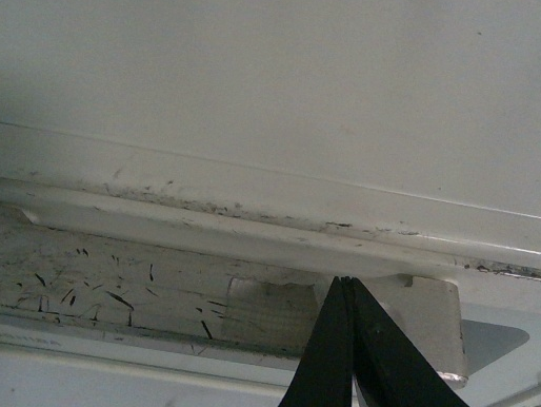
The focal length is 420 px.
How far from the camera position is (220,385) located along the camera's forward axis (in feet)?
0.809

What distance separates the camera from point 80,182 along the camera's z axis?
100mm

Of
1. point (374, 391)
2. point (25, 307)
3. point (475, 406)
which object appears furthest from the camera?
point (475, 406)

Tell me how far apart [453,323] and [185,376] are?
18.7 cm

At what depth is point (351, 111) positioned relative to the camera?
4.92 inches

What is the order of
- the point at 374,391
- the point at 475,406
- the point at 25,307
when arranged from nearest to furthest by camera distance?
the point at 374,391, the point at 25,307, the point at 475,406

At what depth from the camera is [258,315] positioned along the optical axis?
0.338 ft

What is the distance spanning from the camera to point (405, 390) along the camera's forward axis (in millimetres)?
65

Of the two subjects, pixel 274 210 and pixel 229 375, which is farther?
pixel 229 375

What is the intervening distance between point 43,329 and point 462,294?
10.7 cm

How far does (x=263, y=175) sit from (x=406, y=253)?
0.041 meters

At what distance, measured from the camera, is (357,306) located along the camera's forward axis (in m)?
0.084

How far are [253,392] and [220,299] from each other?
0.534 feet

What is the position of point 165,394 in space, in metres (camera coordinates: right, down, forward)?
(-0.065, 0.118, 0.265)

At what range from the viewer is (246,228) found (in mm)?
101

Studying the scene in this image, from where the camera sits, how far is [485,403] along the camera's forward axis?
21.0 centimetres

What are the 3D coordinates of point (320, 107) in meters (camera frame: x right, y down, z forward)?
(0.015, -0.029, 0.125)

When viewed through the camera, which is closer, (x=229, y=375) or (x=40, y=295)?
(x=40, y=295)

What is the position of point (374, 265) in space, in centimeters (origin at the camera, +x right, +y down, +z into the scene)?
(2.6, 1.6, 10.5)

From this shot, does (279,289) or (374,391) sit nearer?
(374,391)

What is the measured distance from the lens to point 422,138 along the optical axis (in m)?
0.121

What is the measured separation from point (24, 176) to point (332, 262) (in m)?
0.076

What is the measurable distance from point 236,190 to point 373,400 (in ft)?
0.177
